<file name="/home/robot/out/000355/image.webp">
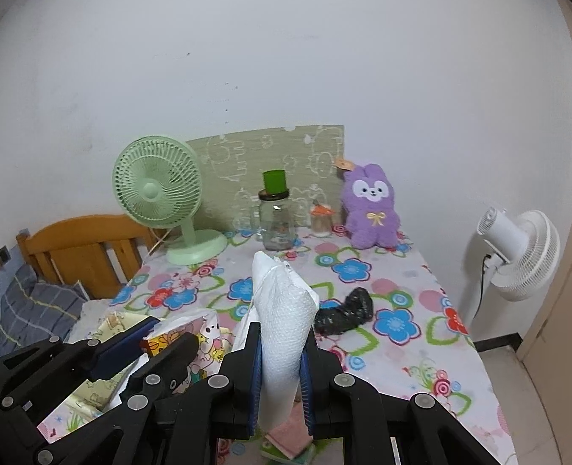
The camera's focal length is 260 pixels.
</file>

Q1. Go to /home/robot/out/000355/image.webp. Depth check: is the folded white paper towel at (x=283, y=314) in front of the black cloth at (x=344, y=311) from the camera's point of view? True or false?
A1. true

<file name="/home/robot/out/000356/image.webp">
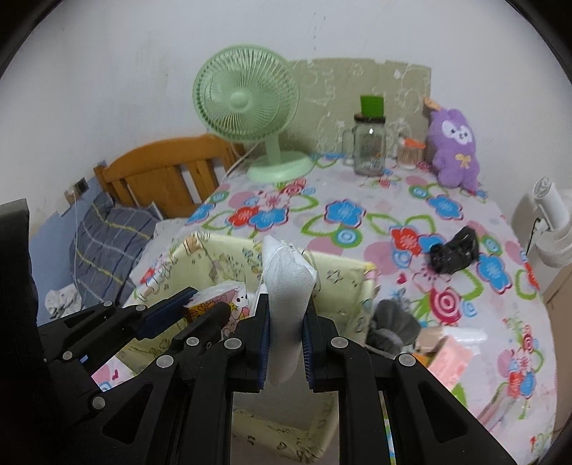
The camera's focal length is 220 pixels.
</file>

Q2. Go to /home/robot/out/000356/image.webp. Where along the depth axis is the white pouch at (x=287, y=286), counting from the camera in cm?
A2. 9.2 cm

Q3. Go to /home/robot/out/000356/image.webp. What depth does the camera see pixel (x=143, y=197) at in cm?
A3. 89.1 cm

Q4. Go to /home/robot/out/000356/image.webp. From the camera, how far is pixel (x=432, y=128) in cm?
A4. 38.3 cm

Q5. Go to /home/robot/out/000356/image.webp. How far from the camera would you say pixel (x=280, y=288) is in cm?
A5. 9.4 cm

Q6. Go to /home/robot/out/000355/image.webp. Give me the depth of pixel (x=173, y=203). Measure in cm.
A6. 50.4 cm

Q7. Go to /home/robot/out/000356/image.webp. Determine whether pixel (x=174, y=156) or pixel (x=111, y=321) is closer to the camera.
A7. pixel (x=111, y=321)

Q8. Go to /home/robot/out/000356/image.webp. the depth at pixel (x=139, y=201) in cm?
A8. 92.2 cm

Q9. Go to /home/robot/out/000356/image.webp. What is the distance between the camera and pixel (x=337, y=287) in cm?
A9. 18.8 cm

